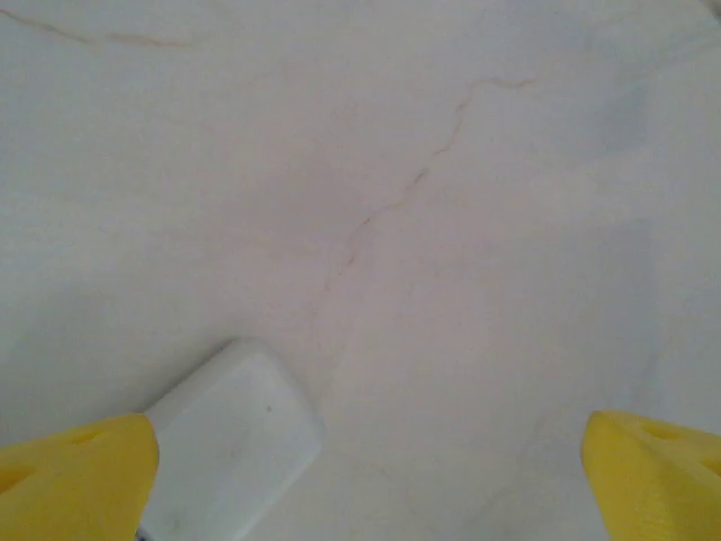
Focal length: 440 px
**nearer the camera? the remote @ 231,440 or the worktop @ 507,169**
remote

**Depth to point 3,192, please. Answer in mm. Just the number.**
132

**From where the camera sits, does point 699,373 lie nearer than point 176,357? (yes/no)**
No.

**If you measured straight from point 213,42 to the worktop @ 507,169 with a ruler, what would you get? Answer in mm. Just the number.**
181

**Say which is nearer to the lens: point 213,42 or point 530,443.**
point 213,42

**distance camera point 143,393
Answer in mm. Just the number.**
149

**Say the depth of point 532,79. Answer in mm. Just the number.**
299

